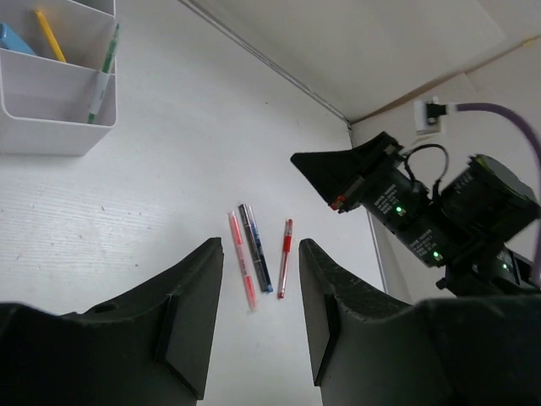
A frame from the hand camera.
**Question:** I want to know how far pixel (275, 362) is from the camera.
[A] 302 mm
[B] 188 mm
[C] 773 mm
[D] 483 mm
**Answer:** D

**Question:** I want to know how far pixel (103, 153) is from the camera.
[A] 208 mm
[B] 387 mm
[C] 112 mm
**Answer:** B

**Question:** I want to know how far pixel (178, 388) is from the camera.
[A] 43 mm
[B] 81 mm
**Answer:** B

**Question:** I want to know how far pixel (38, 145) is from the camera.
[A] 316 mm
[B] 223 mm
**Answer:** A

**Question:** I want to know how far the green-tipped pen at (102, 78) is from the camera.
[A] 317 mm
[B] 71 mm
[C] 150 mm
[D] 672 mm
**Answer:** A

